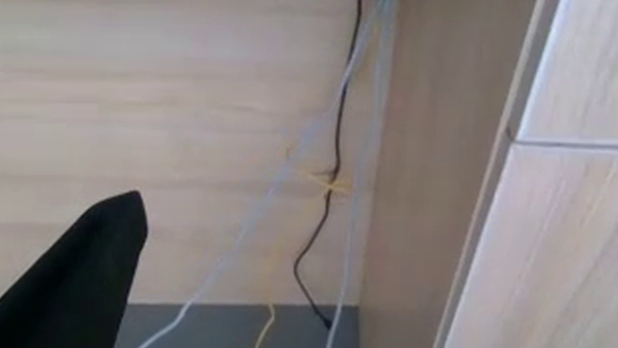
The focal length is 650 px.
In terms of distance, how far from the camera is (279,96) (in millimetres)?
975

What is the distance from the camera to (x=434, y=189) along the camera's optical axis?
60.1 centimetres

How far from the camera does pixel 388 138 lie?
0.903m

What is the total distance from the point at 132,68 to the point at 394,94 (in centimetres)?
36.3

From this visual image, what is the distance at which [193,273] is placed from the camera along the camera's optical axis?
1.230 meters

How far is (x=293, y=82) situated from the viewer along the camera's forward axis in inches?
37.75

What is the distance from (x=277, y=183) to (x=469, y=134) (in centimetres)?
62.0

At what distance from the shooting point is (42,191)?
1.107 metres

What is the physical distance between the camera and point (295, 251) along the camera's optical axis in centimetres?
118.5

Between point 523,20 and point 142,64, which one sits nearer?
point 523,20

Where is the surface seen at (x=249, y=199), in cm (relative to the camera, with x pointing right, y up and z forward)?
(-9.3, -4.7, 110.7)

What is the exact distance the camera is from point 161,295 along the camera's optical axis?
1271mm

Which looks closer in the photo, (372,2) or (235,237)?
(372,2)

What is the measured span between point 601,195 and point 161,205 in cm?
82.1

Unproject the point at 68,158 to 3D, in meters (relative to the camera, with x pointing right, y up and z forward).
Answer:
(-0.364, 0.020, 1.062)

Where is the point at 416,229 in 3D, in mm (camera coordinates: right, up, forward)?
(113, -60, 686)

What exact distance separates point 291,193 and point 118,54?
0.336 metres

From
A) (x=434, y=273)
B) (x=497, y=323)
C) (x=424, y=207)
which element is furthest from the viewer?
(x=424, y=207)

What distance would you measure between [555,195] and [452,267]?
0.120m

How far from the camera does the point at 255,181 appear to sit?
1.084 m

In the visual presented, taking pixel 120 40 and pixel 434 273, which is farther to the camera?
pixel 120 40

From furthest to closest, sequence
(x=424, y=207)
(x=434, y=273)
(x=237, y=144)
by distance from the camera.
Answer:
(x=237, y=144) > (x=424, y=207) > (x=434, y=273)

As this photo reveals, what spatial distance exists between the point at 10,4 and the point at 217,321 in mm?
636
